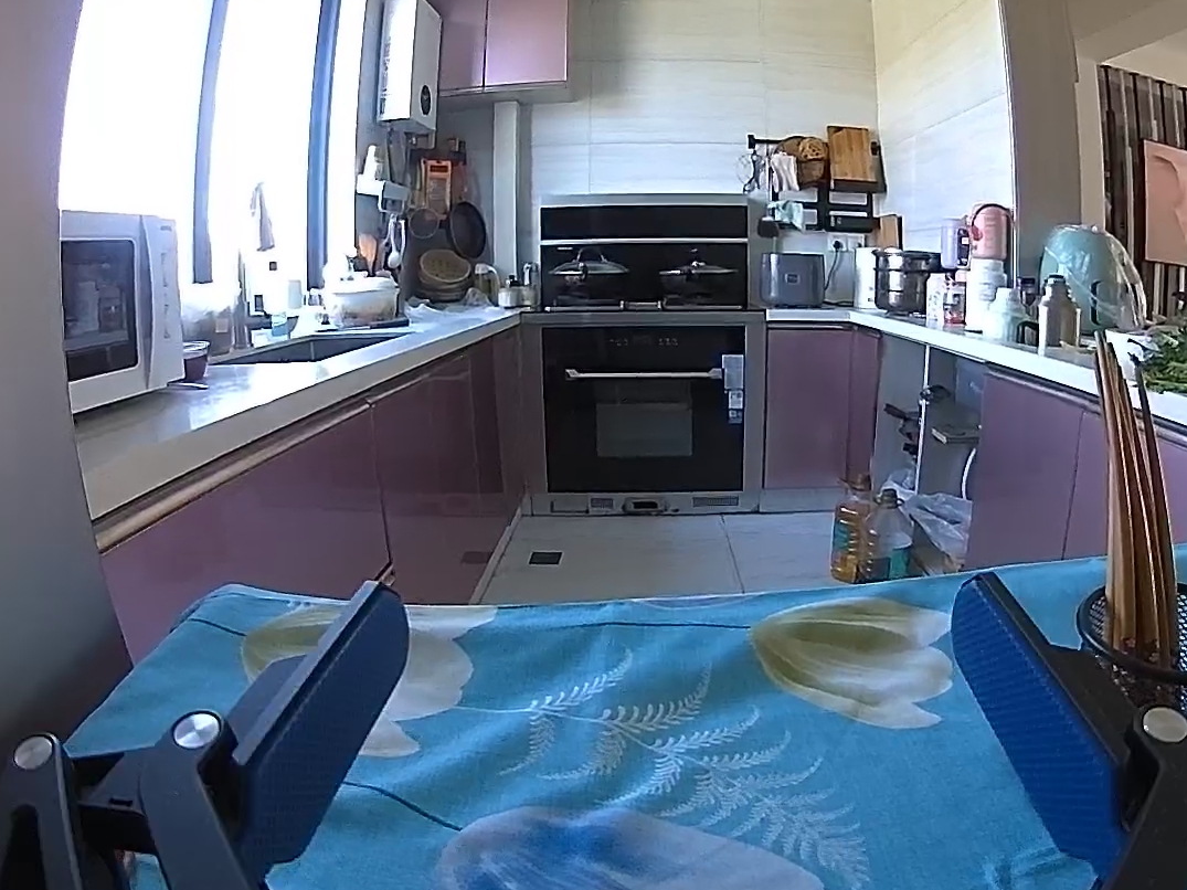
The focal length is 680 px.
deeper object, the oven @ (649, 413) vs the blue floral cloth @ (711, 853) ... The oven
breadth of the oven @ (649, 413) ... 0.85 m
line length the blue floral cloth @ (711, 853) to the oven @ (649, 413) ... 2.31 m
